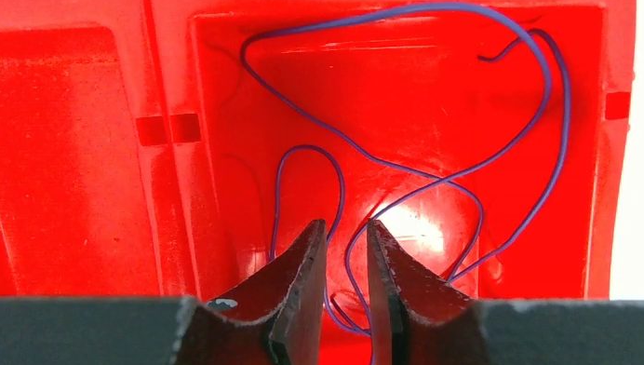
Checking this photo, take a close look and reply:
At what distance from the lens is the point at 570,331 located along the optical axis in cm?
3.0

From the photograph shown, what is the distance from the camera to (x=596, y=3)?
0.10 metres

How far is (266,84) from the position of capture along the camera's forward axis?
176 mm

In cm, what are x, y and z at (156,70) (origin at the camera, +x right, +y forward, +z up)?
(-4.2, 10.6, 2.9)

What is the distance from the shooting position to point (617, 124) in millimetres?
106

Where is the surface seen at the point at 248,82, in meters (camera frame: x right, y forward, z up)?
(-0.031, 0.174, 0.042)

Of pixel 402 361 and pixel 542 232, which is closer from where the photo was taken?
pixel 402 361

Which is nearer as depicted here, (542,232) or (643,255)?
(542,232)

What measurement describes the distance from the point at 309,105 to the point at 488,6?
9.1 centimetres

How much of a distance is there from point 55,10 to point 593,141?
148mm

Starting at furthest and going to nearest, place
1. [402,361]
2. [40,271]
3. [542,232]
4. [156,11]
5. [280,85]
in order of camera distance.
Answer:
[40,271] → [280,85] → [542,232] → [156,11] → [402,361]

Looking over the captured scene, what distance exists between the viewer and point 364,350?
205 mm

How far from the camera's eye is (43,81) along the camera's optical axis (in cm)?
18.2

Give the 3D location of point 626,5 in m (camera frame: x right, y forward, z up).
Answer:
(0.080, 0.099, 0.047)

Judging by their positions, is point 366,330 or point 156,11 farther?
point 366,330

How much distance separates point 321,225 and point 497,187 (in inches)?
3.28

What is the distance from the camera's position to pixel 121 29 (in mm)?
105

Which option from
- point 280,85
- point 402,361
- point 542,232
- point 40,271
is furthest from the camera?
point 40,271

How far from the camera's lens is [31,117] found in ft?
0.61

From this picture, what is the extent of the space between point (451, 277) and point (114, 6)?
0.17 meters

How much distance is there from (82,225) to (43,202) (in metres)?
0.02

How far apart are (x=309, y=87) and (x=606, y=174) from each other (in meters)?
0.12

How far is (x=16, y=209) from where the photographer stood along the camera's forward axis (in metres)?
0.19
